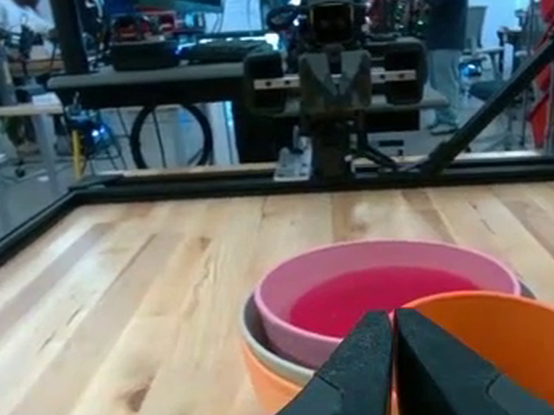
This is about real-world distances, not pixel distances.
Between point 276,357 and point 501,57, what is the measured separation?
4463 millimetres

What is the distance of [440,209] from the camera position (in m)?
0.643

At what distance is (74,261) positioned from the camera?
0.601m

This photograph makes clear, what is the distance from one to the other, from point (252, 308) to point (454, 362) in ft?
0.736

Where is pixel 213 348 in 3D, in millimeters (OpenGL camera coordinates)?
(-48, -110, -410)

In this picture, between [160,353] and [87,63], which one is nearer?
[160,353]

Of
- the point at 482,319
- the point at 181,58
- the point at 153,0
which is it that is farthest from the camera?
the point at 153,0

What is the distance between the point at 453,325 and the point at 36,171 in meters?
4.540

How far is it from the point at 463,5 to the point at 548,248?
135.33 inches

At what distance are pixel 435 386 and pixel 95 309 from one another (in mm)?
465

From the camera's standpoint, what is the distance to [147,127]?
1917 mm

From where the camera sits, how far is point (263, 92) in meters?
0.579

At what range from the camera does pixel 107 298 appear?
20.05 inches

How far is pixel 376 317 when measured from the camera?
0.097 m

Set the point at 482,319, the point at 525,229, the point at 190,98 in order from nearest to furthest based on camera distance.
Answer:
1. the point at 482,319
2. the point at 525,229
3. the point at 190,98

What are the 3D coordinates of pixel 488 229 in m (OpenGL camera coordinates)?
(0.244, -0.025, -0.574)

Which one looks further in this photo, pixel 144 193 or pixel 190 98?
pixel 190 98

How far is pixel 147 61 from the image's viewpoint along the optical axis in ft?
3.706

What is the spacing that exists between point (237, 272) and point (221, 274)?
0.016m

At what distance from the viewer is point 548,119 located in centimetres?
240.8

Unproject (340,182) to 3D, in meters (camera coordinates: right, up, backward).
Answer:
(0.093, 0.035, -0.752)

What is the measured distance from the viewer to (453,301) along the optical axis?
0.631 feet

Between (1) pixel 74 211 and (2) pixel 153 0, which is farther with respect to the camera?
(2) pixel 153 0
